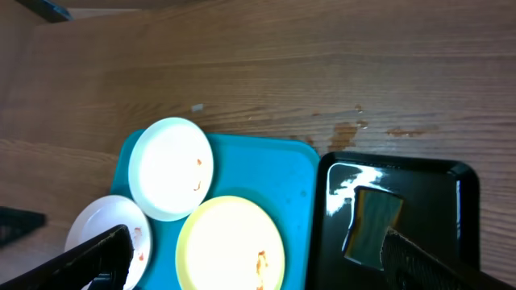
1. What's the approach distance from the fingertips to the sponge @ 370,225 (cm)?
That'd be 19 centimetres.
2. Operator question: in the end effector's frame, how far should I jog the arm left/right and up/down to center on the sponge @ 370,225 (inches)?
Move 6 inches right and 7 inches down.
